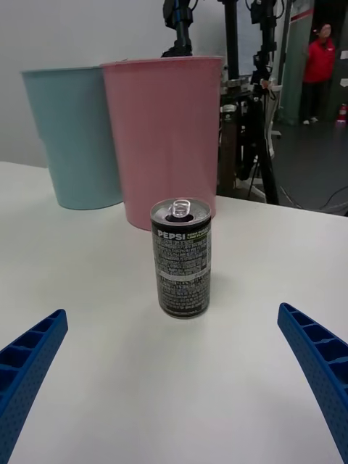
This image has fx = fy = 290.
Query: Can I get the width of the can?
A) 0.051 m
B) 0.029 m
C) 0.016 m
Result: A
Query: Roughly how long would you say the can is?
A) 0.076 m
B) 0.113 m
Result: B
